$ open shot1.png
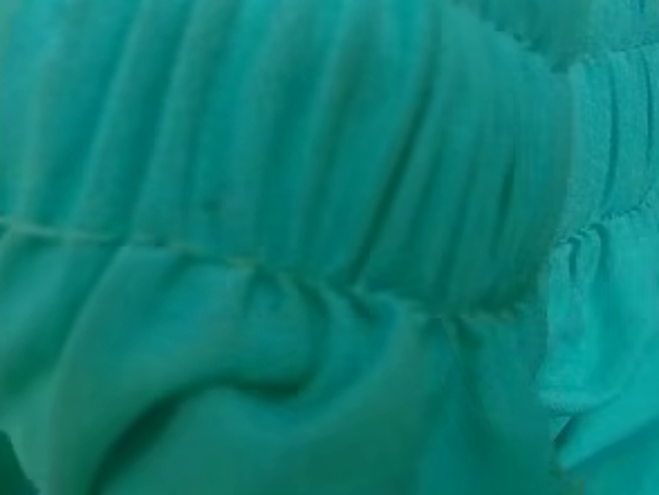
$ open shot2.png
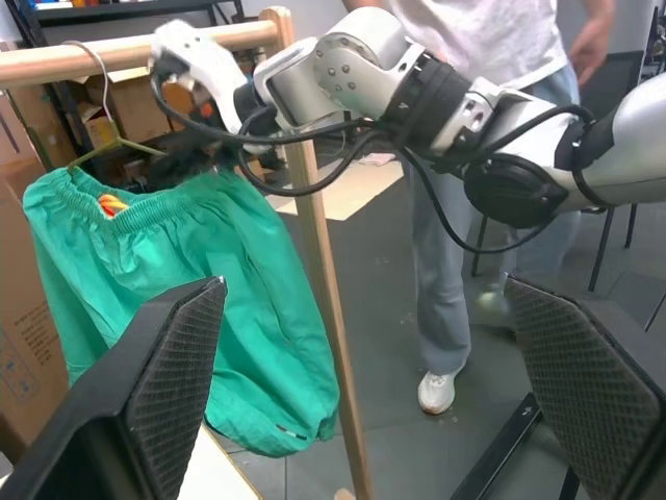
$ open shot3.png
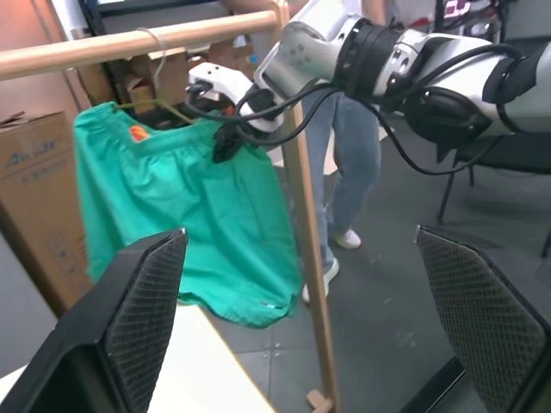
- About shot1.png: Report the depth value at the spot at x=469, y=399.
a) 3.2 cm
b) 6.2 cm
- b
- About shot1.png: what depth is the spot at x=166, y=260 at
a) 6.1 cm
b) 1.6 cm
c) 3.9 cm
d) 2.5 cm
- a
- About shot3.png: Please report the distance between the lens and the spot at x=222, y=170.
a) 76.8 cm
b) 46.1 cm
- b
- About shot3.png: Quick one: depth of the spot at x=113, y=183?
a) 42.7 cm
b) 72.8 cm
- a
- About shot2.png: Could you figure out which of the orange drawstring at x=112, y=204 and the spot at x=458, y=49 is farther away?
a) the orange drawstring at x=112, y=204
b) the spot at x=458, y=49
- b
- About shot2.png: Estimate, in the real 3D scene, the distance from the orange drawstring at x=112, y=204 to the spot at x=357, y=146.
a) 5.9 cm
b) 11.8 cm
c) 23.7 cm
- c
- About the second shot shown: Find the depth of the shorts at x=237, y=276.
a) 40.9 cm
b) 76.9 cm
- a
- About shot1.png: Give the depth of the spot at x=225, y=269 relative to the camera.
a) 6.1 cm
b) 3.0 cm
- a
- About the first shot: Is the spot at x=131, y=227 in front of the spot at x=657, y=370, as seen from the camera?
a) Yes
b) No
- a
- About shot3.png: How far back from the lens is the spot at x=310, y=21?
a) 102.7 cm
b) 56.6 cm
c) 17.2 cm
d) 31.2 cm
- d
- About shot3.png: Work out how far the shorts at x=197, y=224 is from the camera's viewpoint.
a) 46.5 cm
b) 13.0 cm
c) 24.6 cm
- a
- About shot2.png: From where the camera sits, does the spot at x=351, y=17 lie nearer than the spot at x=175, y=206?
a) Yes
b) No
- a
